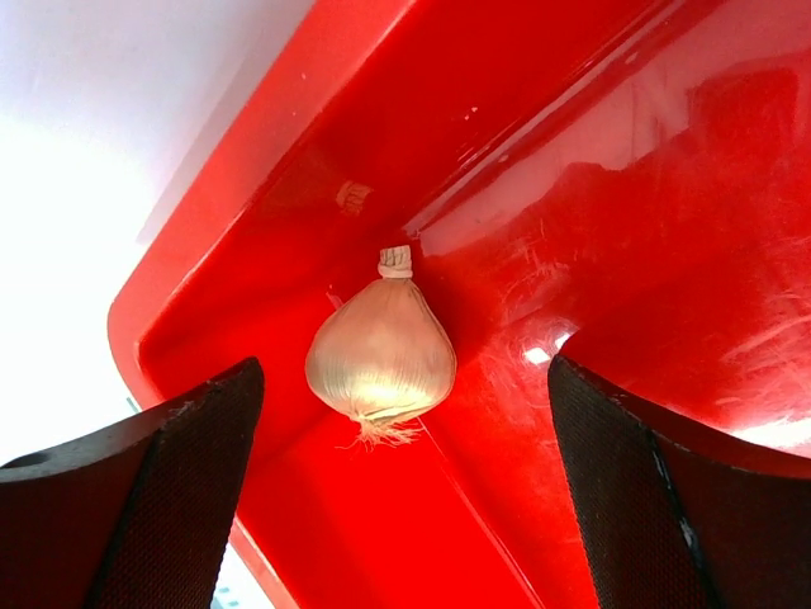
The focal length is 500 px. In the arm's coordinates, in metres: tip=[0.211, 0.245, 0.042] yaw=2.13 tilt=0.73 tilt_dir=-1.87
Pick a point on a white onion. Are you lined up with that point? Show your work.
White onion: at (380, 359)
Going straight down, the gripper lands at: (401, 357)
Error right in the picture ≈ 0.003 m
Error up in the picture ≈ 0.006 m
Picture right, in the arm's axes = (cos(yaw), sin(yaw)) = (cos(2.13), sin(2.13)) = (-0.531, 0.848)
Picture up, in the arm's axes = (-sin(yaw), cos(yaw)) = (-0.848, -0.531)
Move = error right × picture right + error up × picture up = 0.003 × (-0.531, 0.848) + 0.006 × (-0.848, -0.531) = (-0.007, -0.001) m
Goal = tip + move = (0.211, 0.245) + (-0.007, -0.001) = (0.204, 0.244) m
Length of the move = √((-0.007)² + (-0.001)²) = 0.007 m
Lined up (within 0.02 m)? 0.007 < 0.02, so yes
